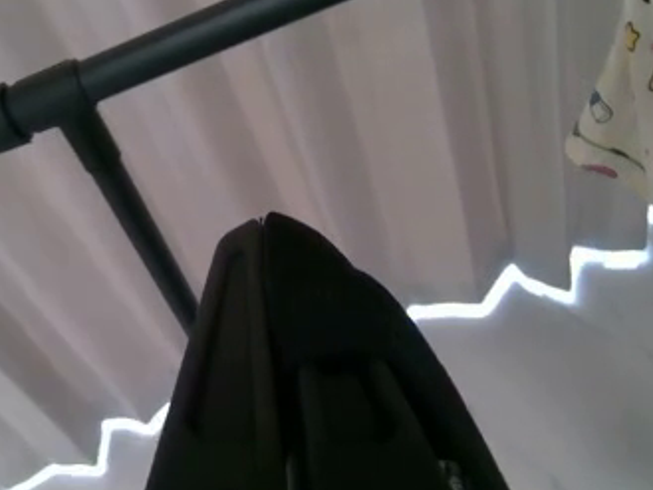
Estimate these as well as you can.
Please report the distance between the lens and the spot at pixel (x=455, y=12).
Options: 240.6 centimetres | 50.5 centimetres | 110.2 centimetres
110.2 centimetres
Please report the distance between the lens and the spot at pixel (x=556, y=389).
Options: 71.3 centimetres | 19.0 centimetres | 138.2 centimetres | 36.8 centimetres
138.2 centimetres
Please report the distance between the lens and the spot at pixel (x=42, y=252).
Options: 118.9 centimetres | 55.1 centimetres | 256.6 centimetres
118.9 centimetres
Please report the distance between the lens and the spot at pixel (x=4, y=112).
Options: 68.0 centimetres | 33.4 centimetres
33.4 centimetres
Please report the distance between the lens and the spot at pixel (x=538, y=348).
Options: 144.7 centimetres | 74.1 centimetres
144.7 centimetres
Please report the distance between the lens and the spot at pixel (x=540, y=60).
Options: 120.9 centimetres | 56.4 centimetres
120.9 centimetres
